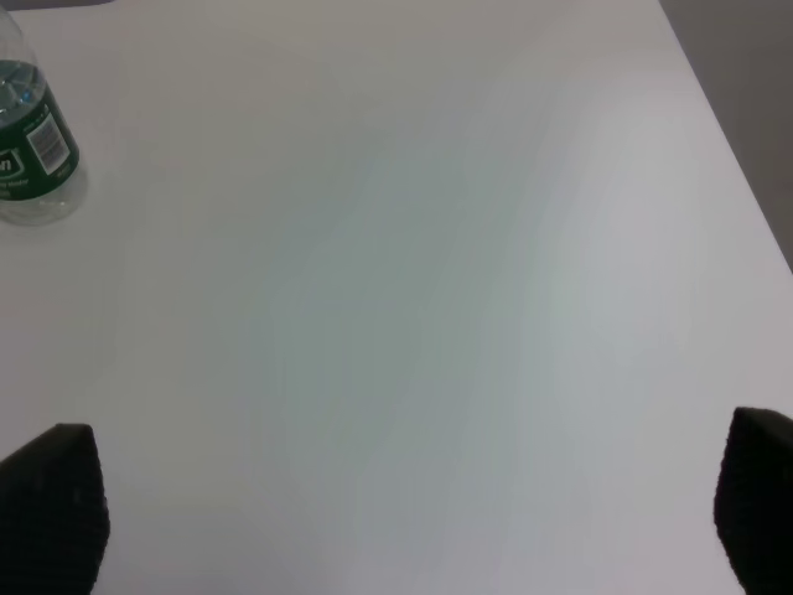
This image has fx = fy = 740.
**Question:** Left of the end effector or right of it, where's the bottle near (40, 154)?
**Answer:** left

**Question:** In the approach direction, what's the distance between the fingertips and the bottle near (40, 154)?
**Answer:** around 292 mm

